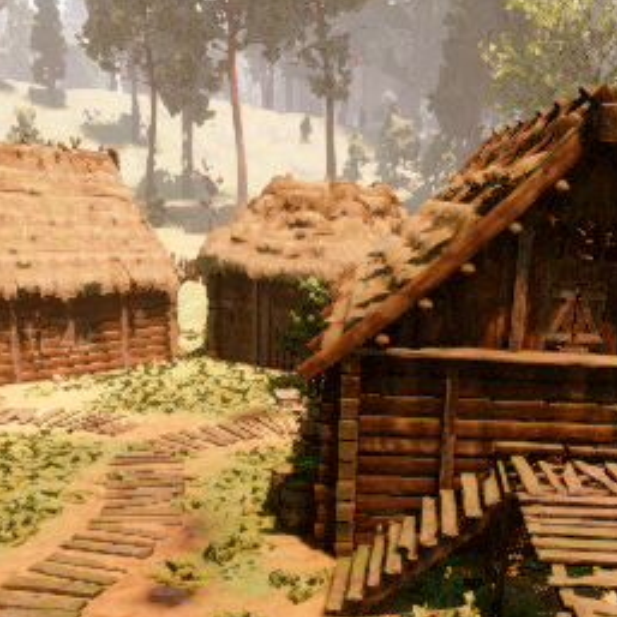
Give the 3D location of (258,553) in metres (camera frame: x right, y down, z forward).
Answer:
(-0.82, 4.32, 13.47)

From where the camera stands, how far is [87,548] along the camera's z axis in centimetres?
1371

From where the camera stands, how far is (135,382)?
2668cm

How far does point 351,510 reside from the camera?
13002mm

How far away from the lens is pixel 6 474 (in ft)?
57.9

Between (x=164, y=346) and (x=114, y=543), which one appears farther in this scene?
(x=164, y=346)

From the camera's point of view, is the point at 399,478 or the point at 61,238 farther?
the point at 61,238

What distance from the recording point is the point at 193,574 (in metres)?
12.8

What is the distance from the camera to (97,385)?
26760 millimetres

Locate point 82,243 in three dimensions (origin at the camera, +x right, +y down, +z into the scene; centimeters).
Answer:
(-768, -205, 3067)

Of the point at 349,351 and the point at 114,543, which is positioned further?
the point at 114,543

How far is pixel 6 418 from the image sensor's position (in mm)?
22998

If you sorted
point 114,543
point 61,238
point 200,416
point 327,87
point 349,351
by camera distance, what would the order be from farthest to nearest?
point 327,87 → point 61,238 → point 200,416 → point 114,543 → point 349,351

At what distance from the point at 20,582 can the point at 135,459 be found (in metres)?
5.71

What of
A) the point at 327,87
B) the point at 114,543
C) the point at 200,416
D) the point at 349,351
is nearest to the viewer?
the point at 349,351

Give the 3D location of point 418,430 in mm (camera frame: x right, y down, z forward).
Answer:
(1933, 2138, 13040)

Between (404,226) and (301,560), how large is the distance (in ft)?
37.1

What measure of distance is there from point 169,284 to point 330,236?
26.8 feet

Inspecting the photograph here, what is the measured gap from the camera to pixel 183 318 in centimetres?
4221

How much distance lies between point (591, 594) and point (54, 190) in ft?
83.4

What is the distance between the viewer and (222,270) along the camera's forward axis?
28.0m

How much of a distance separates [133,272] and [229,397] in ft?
29.1

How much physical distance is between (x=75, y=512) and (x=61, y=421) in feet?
26.4
